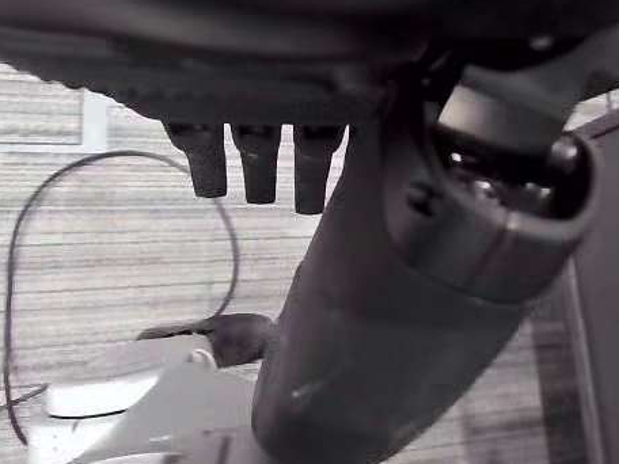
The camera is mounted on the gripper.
[request] How far does point [188, 460] lie from the point of view of this shot in centimetres?
[reply] Approximately 13.6cm.
[request] If I'm looking through this camera, how far away is point [307, 284] in centimetres?
[reply] Approximately 8.7cm.
[request] Does point [278, 385] appear deeper in the image than point [190, 102]? Return a boolean.
[reply] True
